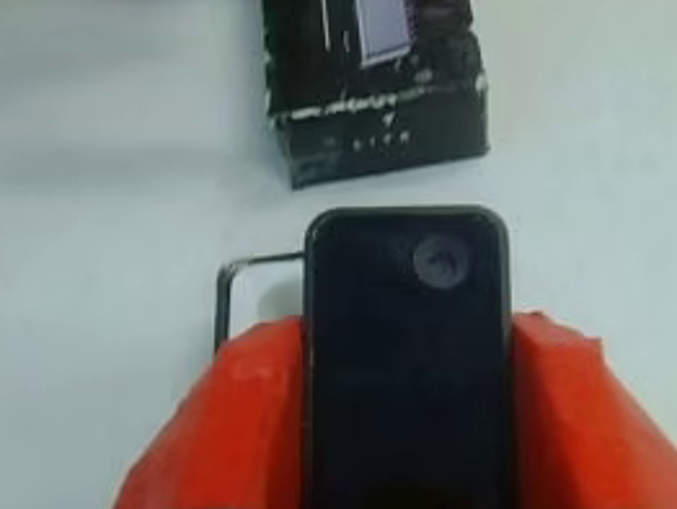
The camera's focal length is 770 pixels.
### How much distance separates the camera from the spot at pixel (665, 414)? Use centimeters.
About 16.0 cm

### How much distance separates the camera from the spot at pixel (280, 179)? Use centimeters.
About 21.7 cm

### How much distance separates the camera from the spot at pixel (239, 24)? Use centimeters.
About 25.4 cm

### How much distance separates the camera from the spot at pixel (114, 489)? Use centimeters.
About 17.5 cm

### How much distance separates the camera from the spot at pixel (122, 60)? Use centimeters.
About 25.4 cm

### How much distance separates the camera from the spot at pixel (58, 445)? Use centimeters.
About 18.4 cm

